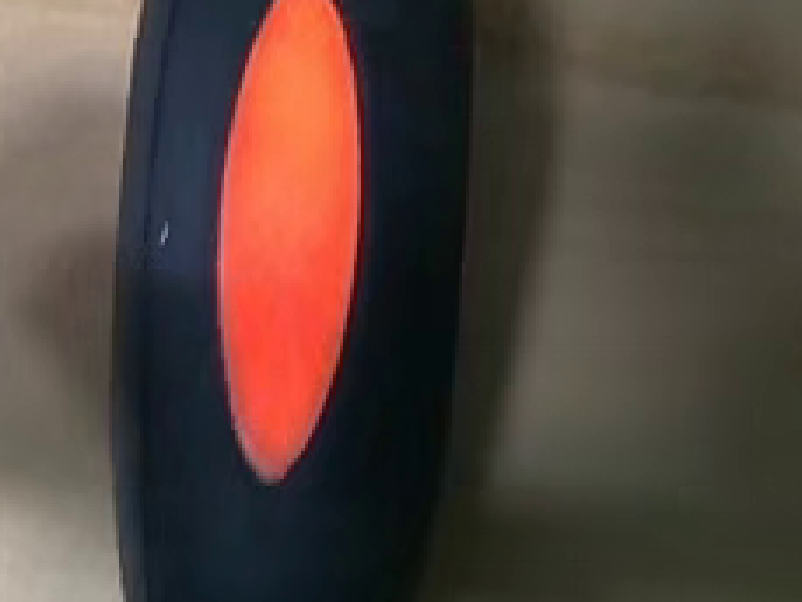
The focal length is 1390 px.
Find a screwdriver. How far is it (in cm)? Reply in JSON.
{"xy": [285, 383], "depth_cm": 9.3}
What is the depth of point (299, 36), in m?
0.095
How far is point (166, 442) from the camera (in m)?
0.096
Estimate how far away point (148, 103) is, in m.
0.099
